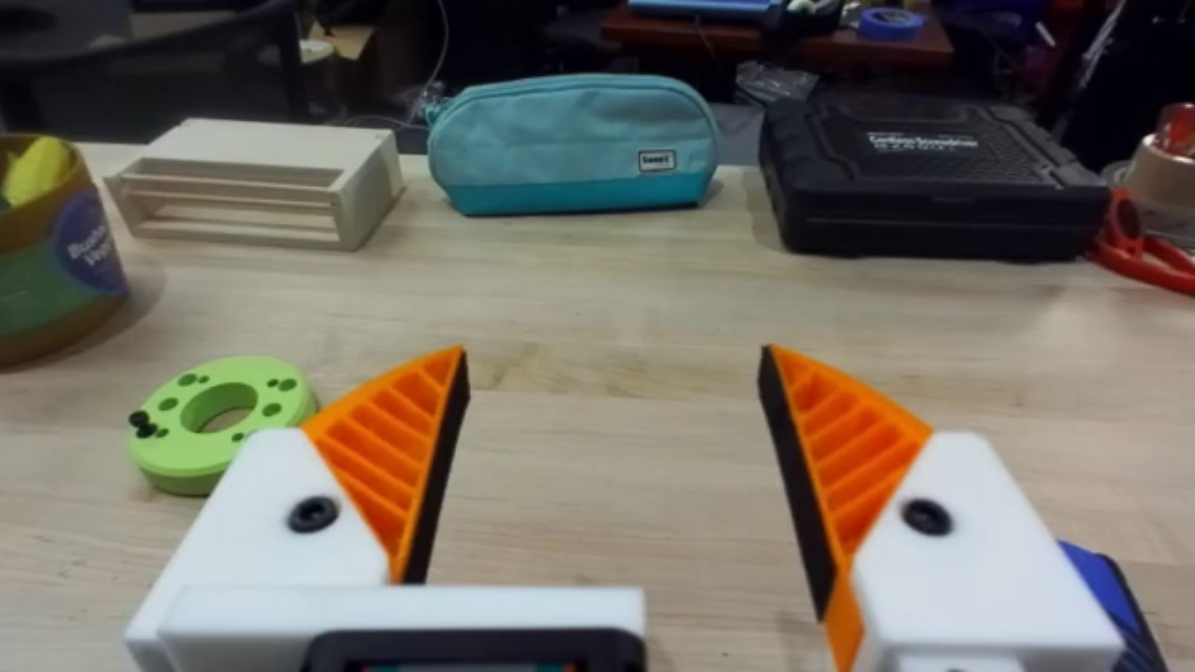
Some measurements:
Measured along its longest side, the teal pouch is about two hundred thirty-five millimetres.
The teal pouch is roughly one hundred five millimetres across.
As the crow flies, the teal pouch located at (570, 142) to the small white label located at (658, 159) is seventy-three millimetres.
